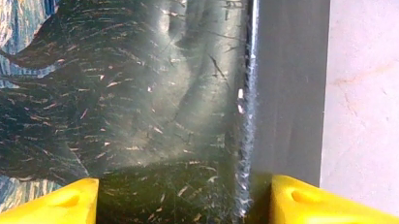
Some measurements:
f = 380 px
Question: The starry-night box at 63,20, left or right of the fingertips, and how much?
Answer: left 0.031 meters

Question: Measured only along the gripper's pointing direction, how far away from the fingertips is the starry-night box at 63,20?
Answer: 0.021 meters

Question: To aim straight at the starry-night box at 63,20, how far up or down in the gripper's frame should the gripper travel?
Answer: up 0.039 meters

